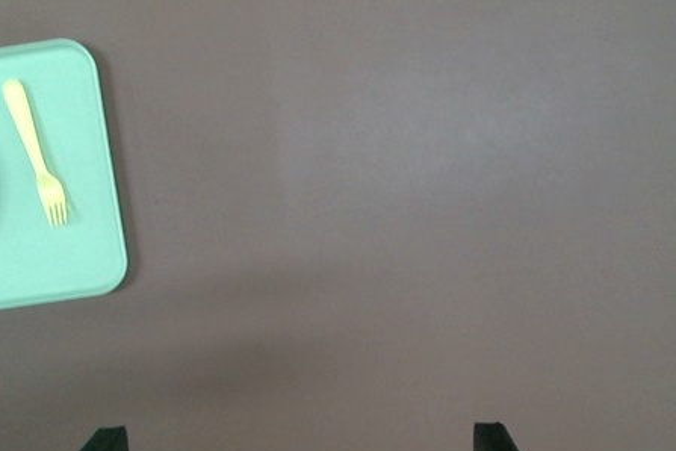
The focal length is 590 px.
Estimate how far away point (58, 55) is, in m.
0.604
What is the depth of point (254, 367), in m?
0.620
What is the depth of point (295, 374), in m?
0.619
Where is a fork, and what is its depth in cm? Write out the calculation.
Location: (35, 150)
Opposite edges: (11, 79), (62, 224)
Span in pixels = √((62 - 11)² + (224 - 79)²) = 154 px
True span ≈ 16.0 cm
Distance = focal length · true span / span in pixels = 590 · 16.0 / 154 = 61.3 cm
